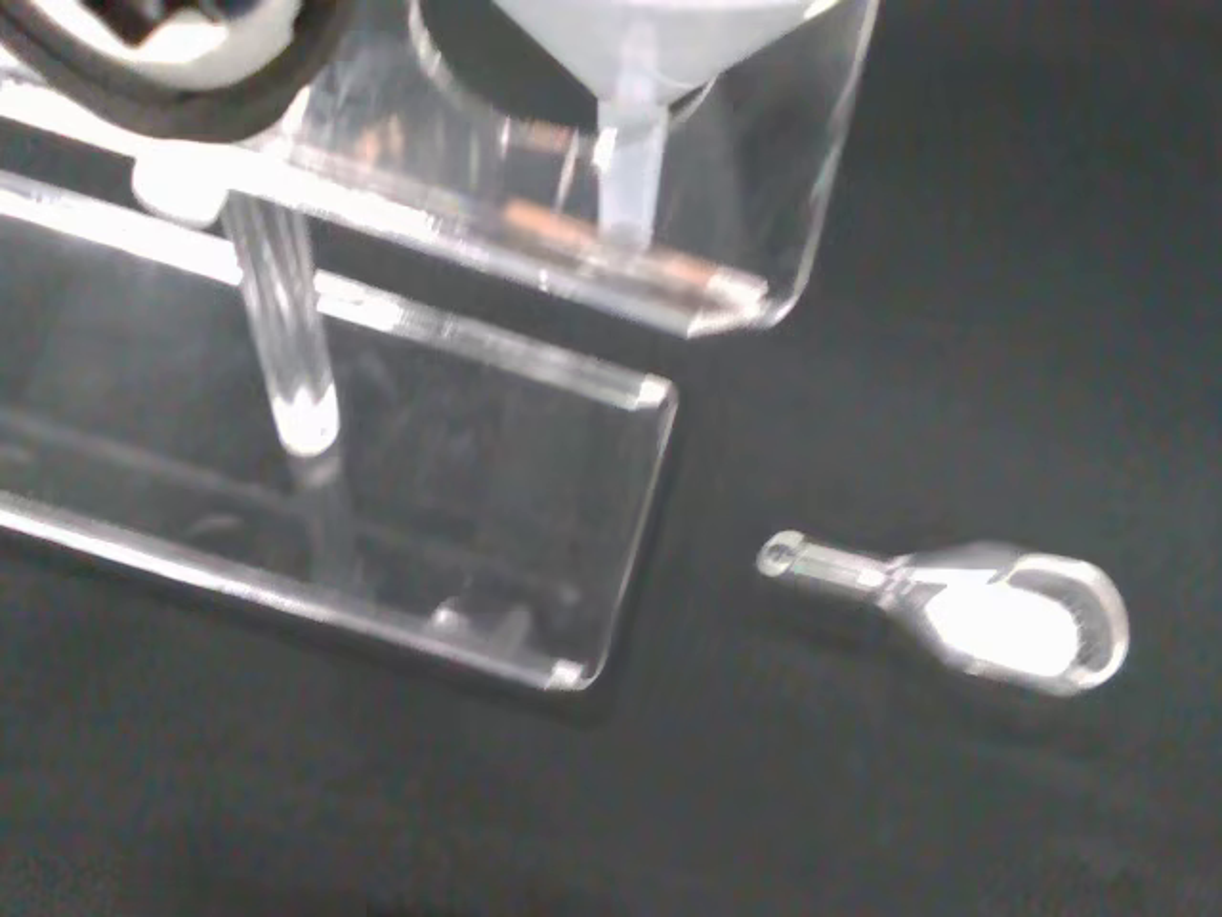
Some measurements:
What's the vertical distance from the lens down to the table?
12.5 in
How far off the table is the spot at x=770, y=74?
7.2 in
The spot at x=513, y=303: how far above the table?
0.0 in
